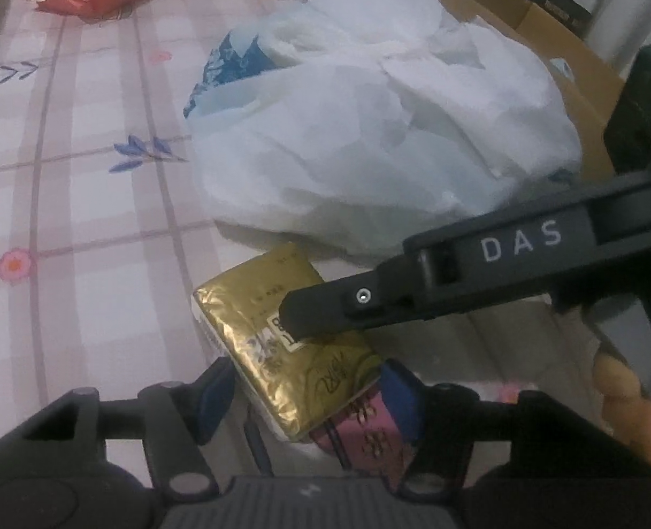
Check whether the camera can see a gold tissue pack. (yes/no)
Yes

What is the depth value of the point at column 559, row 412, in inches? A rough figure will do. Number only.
3

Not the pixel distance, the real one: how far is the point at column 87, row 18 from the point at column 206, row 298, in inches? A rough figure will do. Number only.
15

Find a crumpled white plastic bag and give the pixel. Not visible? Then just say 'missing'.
column 384, row 123

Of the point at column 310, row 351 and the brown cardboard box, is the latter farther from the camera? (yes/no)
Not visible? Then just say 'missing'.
Yes

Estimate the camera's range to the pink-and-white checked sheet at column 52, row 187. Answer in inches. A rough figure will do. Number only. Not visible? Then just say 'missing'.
7

